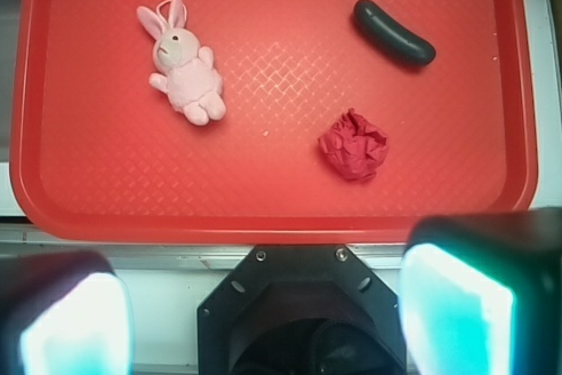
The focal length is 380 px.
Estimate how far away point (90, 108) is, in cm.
30.0
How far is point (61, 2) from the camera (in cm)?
30.8
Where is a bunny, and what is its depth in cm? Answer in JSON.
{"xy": [185, 65], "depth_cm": 27.3}
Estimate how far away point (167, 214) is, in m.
0.294
